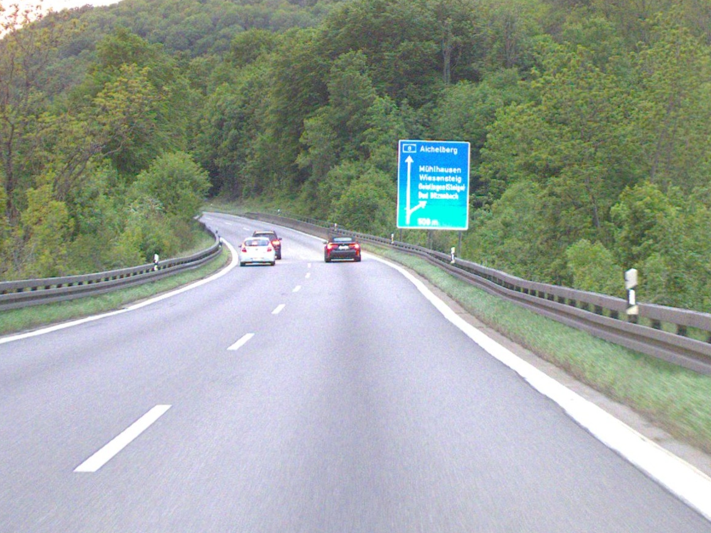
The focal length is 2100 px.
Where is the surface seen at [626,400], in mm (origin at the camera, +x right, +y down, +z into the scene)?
(2705, 1328, 20907)

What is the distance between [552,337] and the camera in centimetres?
3199

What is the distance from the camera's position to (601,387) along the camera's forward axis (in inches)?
904

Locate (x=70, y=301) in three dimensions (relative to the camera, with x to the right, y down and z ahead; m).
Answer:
(-6.23, 0.77, 46.03)

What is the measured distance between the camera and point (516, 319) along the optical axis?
39.4 meters

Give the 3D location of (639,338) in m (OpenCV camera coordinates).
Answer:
(3.49, 0.88, 25.67)

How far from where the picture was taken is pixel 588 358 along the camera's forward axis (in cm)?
2605

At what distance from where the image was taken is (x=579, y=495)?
42.2 feet

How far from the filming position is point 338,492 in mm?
13006

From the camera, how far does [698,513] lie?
1201 centimetres

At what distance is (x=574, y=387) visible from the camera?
74.6 ft

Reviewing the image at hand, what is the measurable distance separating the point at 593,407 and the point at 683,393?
1314 mm

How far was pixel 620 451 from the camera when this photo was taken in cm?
1575
